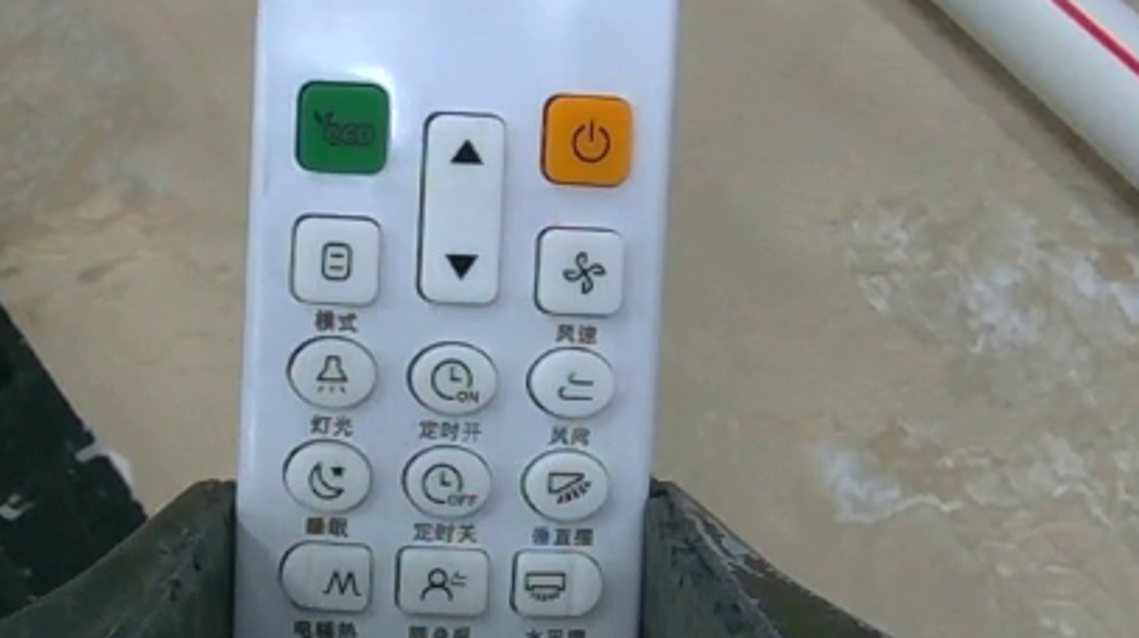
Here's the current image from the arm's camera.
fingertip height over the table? about 146 millimeters
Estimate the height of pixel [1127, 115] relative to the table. about 24 millimeters
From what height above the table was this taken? about 286 millimeters
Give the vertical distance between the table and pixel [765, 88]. about 0 millimeters
